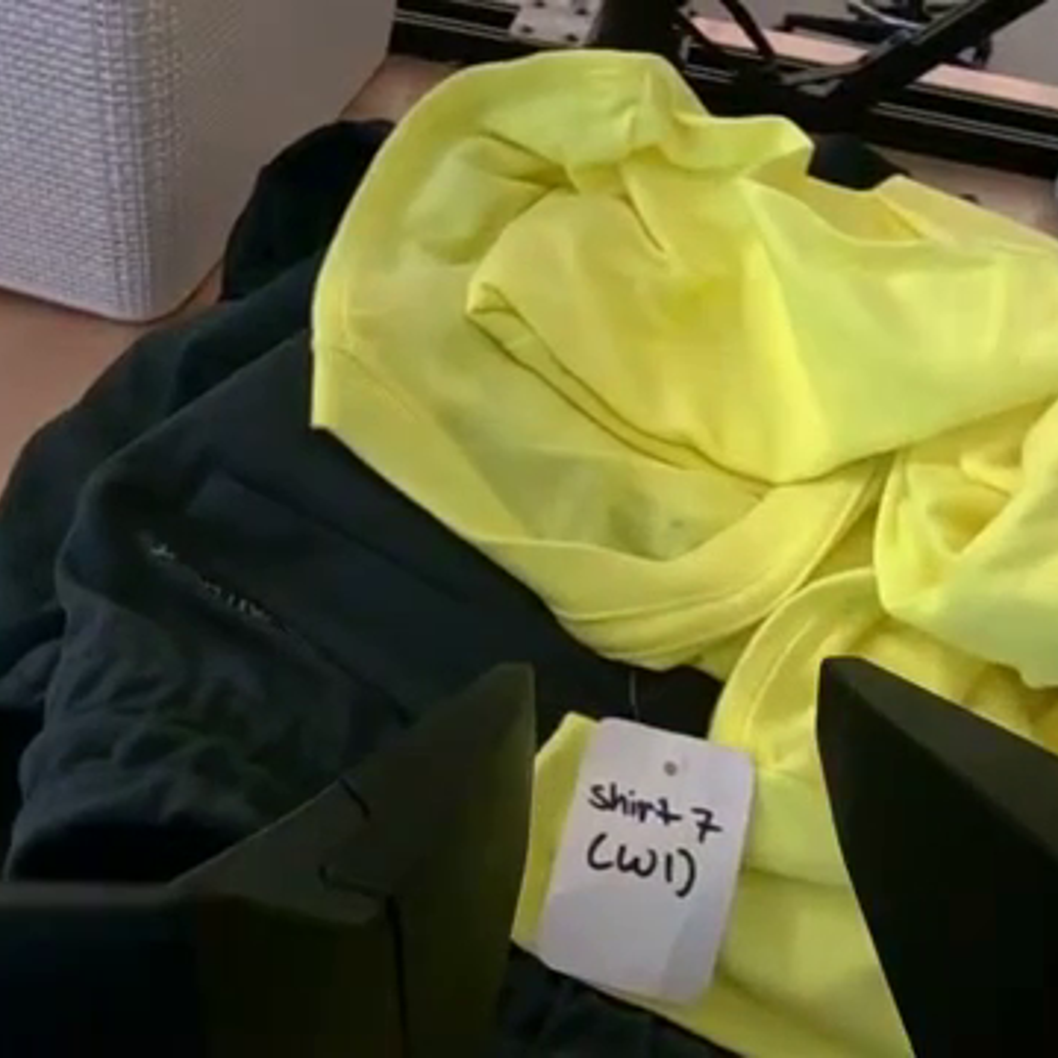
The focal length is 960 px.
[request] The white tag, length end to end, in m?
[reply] 0.051
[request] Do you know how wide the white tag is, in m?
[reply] 0.035
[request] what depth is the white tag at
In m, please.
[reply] 0.187
